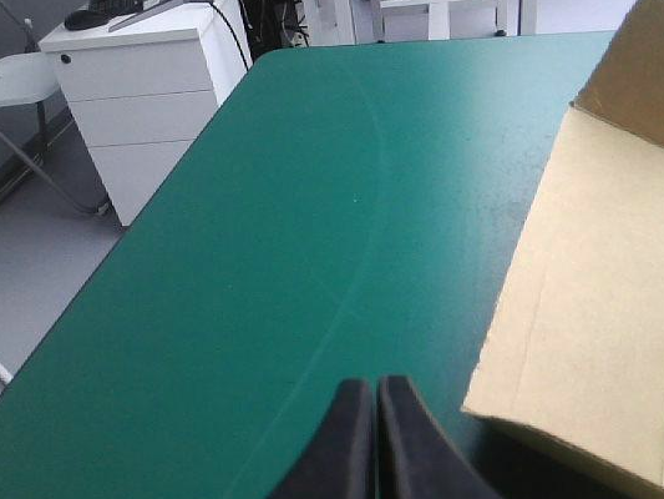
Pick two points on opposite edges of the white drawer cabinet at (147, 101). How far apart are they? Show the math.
Physical span ≈ 54.1 cm
Edges: (80, 132), (248, 56)
Apparent span = √((248 − 80)² + (132 − 56)²) = 184 px
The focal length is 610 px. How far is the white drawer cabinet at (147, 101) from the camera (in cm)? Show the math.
Depth = focal length × physical span / apparent span = 610 × 54.1 / 184 = 179.4 cm
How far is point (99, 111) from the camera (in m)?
1.755
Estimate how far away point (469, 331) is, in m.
0.364
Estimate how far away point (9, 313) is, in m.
1.809
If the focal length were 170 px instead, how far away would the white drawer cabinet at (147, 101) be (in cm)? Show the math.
Depth = focal length × physical span / apparent span = 170 × 54.1 / 184 = 50.0 cm
